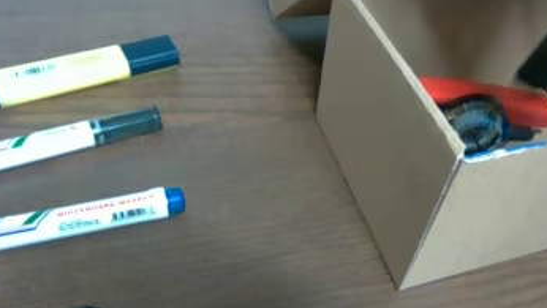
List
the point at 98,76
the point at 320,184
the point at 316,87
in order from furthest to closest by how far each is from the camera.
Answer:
1. the point at 316,87
2. the point at 98,76
3. the point at 320,184

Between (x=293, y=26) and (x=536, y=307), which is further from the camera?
(x=293, y=26)

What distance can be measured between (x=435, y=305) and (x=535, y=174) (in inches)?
3.39

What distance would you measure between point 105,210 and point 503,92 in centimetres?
24.1

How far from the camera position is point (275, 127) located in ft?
1.077

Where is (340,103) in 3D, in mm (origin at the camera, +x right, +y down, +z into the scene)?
(38, -28, 287)

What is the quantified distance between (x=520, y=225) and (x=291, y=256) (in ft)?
0.374

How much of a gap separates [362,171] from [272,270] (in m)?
0.069

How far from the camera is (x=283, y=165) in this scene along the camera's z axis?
0.307 m

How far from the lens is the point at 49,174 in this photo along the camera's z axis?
29.2 cm

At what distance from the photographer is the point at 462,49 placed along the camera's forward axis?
32.6cm

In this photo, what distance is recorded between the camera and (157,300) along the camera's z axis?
0.799 feet

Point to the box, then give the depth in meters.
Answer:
(546, 201), 0.220 meters

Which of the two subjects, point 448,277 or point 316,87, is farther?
point 316,87

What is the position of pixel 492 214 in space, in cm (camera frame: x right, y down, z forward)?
(9.6, 2.6, 21.5)

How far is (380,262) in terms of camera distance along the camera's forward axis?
0.858ft

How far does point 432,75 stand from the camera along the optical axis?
1.106 ft

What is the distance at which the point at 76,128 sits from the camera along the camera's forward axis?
0.296 m
